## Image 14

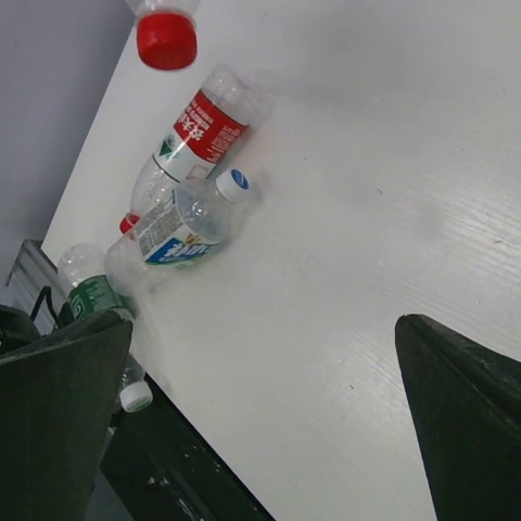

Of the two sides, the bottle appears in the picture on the left.
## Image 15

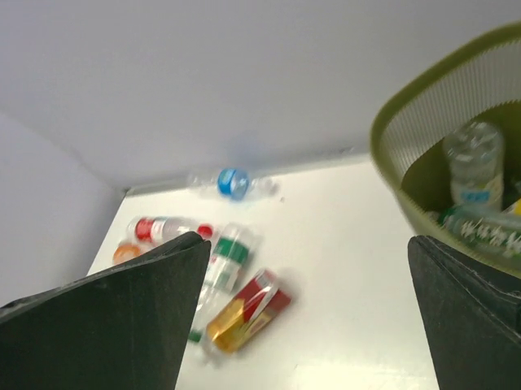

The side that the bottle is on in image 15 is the right.
